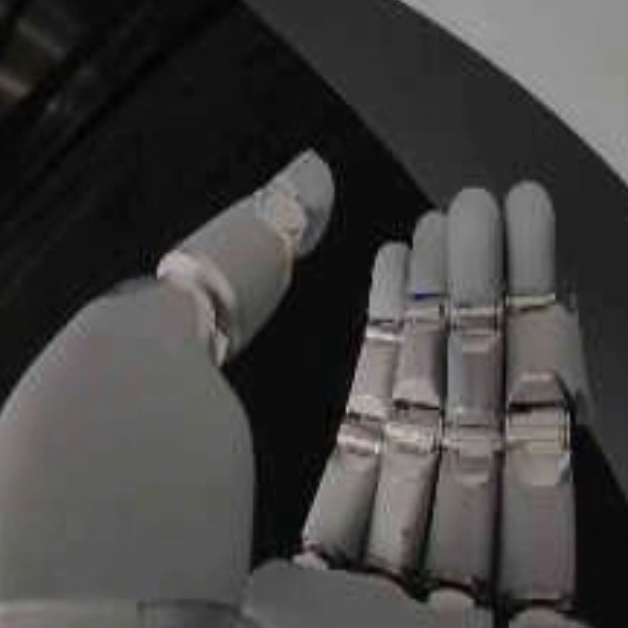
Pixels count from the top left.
<question>I'm trying to tell which is farther from the camera, pixel (x=425, y=62) or pixel (x=367, y=50).</question>
<answer>Pixel (x=367, y=50).</answer>
<question>Is pixel (x=600, y=149) in excess of 10 cm from the lens? (yes/no)</question>
<answer>Yes.</answer>
<question>From the camera's point of view, is pixel (x=603, y=97) or pixel (x=521, y=82) farther away?</question>
<answer>Pixel (x=521, y=82).</answer>
<question>Calculate the distance from pixel (x=367, y=50) to pixel (x=603, y=97). [cm]</question>
<answer>26.9 cm.</answer>
<question>For this image, determine the depth of pixel (x=440, y=82). [cm]</question>
<answer>27.7 cm.</answer>
<question>Is distance camera to pixel (x=545, y=158) smaller than 40 cm? (yes/no)</question>
<answer>Yes.</answer>
<question>need distance pixel (x=521, y=82) to pixel (x=600, y=149)
[cm]</question>
<answer>5.4 cm.</answer>
<question>From pixel (x=545, y=158), how far is pixel (x=425, y=62) (cm)?</question>
<answer>11.7 cm.</answer>
